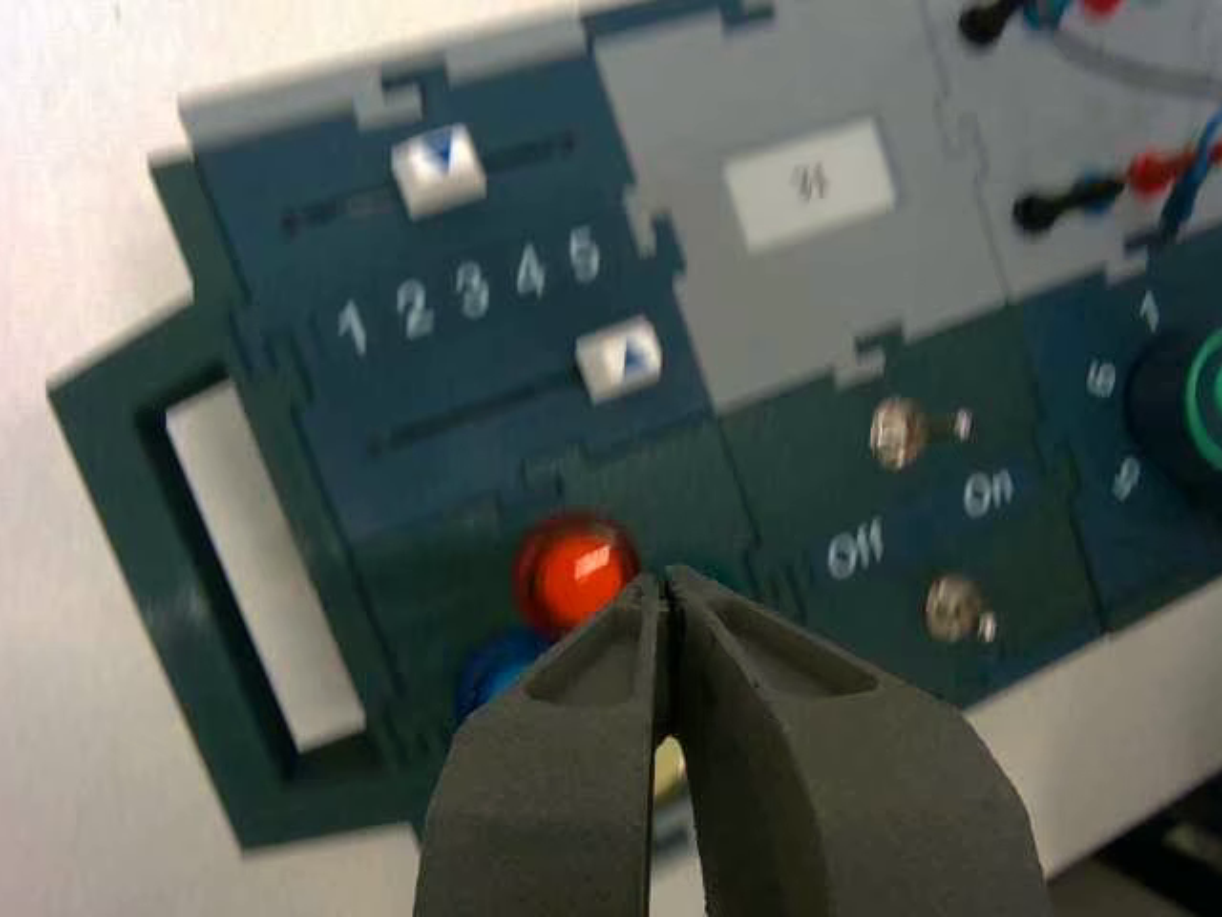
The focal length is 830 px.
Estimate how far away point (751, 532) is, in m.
0.229
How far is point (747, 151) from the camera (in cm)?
22.7
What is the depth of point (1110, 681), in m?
0.367
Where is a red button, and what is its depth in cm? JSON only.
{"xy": [573, 562], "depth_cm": 20.7}
